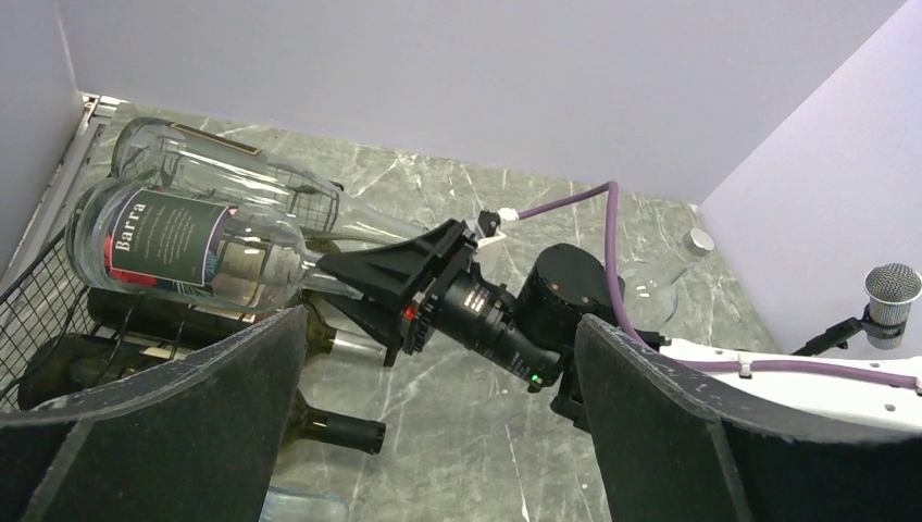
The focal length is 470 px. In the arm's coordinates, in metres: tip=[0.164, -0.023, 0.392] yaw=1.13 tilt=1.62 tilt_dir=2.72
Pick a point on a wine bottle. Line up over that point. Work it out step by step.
Wine bottle: pixel (171, 245)
Going straight down, the gripper lands: below the picture
Gap right in the picture ≈ -0.150 m
Gap up in the picture ≈ 0.157 m
Picture right, in the arm's axes = (cos(yaw), sin(yaw)) = (cos(1.13), sin(1.13)) = (0.427, 0.904)
Picture up, in the arm's axes = (-sin(yaw), cos(yaw)) = (-0.904, 0.427)
Move = gap right × picture right + gap up × picture up = -0.150 × (0.427, 0.904) + 0.157 × (-0.904, 0.427) = (-0.206, -0.069) m
Goal = tip + move = (0.164, -0.023) + (-0.206, -0.069) = (-0.042, -0.092) m
Length of the move = √((-0.206)² + (-0.069)²) = 0.217 m
Lined up before moving (within 0.02 m)? 0.217 ≥ 0.02, so no
